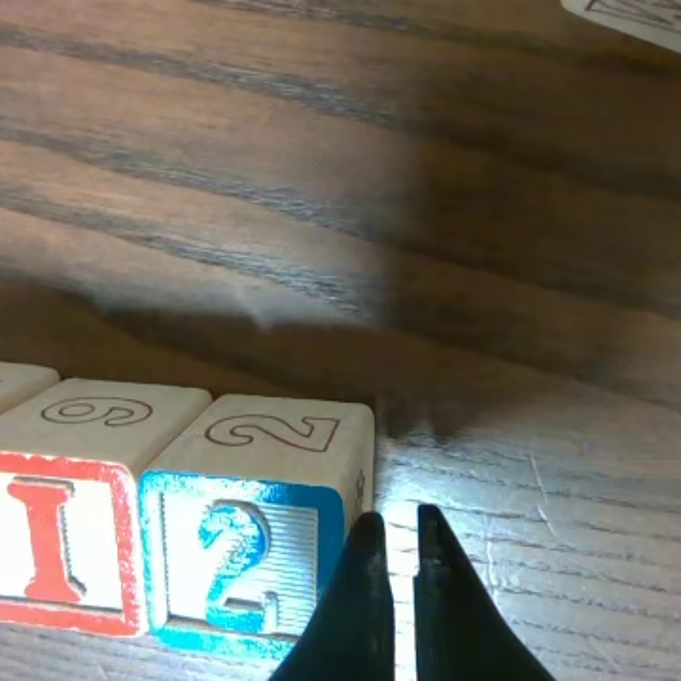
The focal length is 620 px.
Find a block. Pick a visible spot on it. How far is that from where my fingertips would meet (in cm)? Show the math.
Where the fingertips would meet: pixel (382, 563), depth ≈ 9.5 cm
Block: pixel (46, 466), depth ≈ 8.8 cm
Forward = object depth - fingertip depth = 8.8 - 9.5 = -0.7 cm
Right of the fingertips ≈ -4.8 cm
Down from the fingertips ≈ -1.6 cm
Total distance = √(forward² + right² + down²) = √((-0.7)² + (-4.8)² + (-1.6)²) = 5.1 cm
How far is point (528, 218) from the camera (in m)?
0.100
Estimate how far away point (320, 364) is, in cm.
11.0
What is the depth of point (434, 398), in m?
0.109
